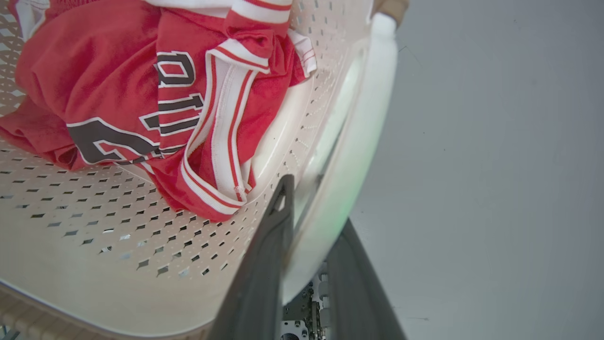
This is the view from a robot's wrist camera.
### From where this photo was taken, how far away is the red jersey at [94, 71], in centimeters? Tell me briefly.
From the lens, the red jersey at [94, 71] is about 18.0 cm away.

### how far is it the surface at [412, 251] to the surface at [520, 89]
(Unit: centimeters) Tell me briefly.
Straight-line distance, the surface at [412, 251] to the surface at [520, 89]: 32.8 cm.

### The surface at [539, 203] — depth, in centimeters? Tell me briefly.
The surface at [539, 203] sits 38.5 cm from the camera.

